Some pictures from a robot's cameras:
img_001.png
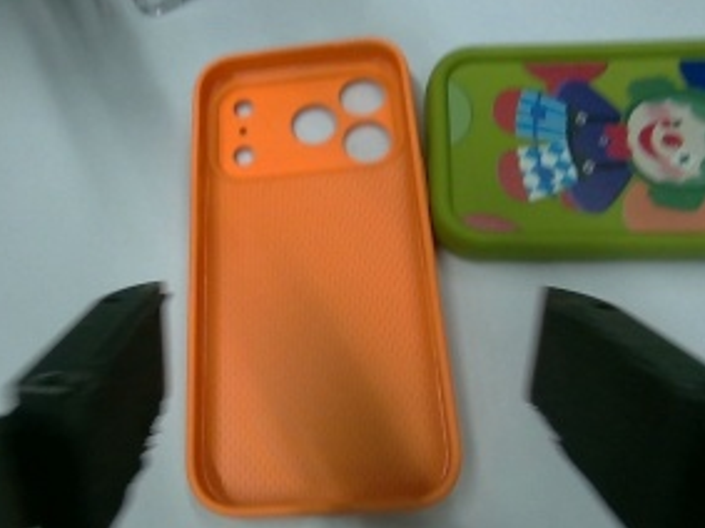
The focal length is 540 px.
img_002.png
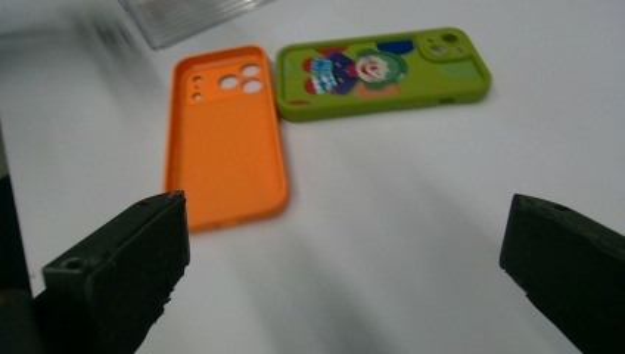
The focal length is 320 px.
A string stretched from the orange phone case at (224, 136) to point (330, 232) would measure 4 in.
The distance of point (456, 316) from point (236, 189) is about 5 in.
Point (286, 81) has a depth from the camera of 9 in.
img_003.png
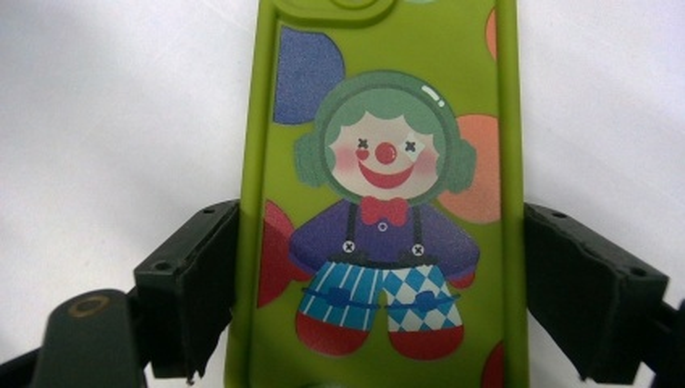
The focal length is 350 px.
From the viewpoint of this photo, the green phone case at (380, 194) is 3 in away.
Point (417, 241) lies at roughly 3 in from the camera.
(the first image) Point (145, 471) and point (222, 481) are 1 in apart.
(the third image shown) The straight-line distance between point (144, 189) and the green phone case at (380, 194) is 3 in.
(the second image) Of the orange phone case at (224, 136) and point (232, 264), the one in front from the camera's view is point (232, 264).
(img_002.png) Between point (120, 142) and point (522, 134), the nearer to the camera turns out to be point (522, 134).
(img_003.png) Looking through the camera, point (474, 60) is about 3 in away.
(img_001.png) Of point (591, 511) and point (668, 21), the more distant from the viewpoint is point (668, 21).
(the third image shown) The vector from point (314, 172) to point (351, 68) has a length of 1 in.
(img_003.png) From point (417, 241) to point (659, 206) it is 3 in.
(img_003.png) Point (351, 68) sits 3 in from the camera.
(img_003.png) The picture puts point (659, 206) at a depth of 4 in.
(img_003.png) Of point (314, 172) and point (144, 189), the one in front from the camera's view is point (314, 172).
